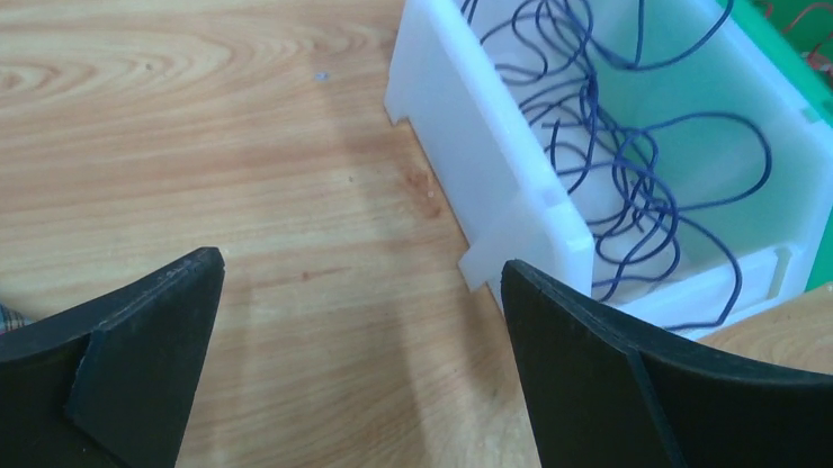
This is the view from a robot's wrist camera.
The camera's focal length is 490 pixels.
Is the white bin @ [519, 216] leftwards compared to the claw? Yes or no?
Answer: no
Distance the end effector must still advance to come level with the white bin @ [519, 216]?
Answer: 1.6 cm
